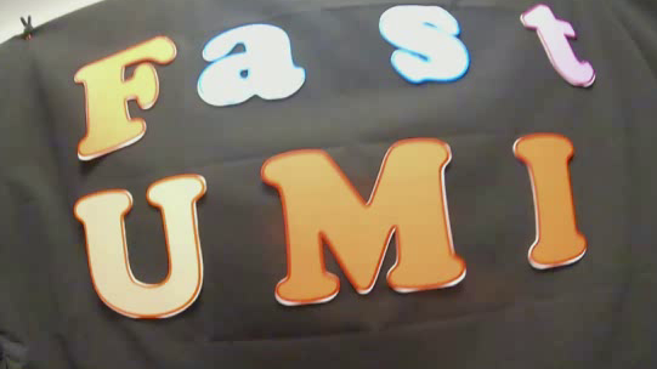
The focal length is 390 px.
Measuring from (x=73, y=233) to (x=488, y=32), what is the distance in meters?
1.13

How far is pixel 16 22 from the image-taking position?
0.91 metres

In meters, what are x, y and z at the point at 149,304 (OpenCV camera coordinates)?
(-0.350, 0.268, 0.683)

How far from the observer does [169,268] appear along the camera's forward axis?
70.1cm

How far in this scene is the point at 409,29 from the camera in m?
0.86

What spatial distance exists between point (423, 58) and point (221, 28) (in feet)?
1.57

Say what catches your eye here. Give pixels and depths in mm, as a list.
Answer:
- black cloth booth wall (317, 355): 668 mm

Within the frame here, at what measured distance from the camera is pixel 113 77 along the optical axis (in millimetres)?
824

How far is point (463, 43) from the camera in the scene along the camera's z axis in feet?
2.78

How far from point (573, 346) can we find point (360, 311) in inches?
20.70

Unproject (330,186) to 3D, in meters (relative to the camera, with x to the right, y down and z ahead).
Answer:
(0.005, 0.003, 0.740)

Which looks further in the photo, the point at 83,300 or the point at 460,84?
the point at 460,84

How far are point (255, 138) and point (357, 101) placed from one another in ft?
0.75

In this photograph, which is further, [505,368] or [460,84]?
[460,84]

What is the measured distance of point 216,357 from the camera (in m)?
0.66

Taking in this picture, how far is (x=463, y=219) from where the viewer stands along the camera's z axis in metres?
0.73

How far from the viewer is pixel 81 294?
687 mm
